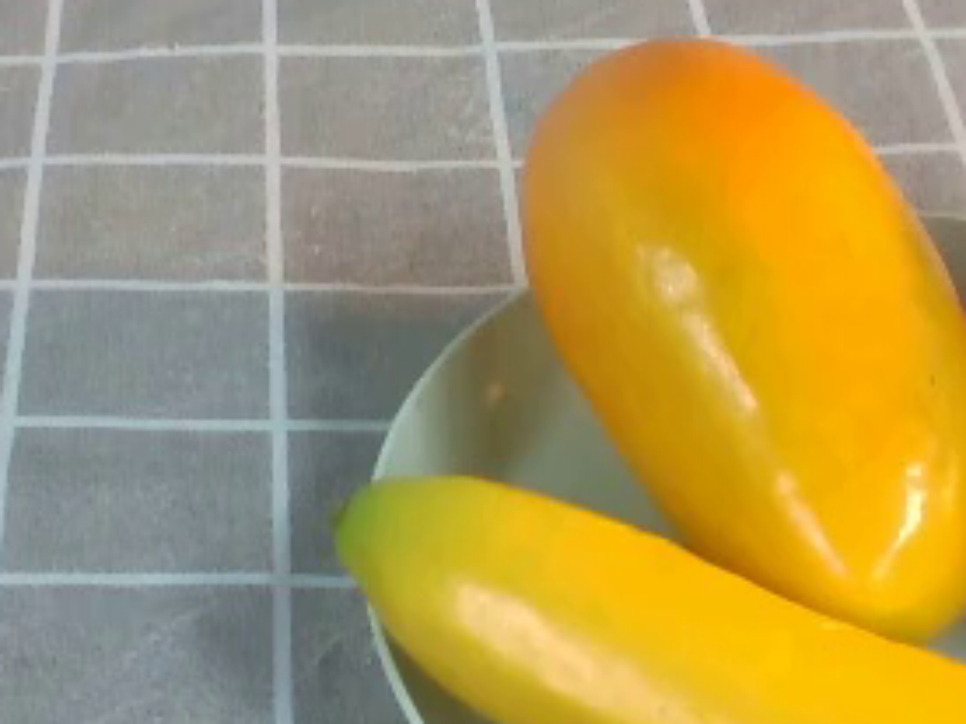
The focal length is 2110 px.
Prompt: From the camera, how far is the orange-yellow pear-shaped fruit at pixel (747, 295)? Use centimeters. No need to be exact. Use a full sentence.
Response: The orange-yellow pear-shaped fruit at pixel (747, 295) is at a depth of 33 cm.

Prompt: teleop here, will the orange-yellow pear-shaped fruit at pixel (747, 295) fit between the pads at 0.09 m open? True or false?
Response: true

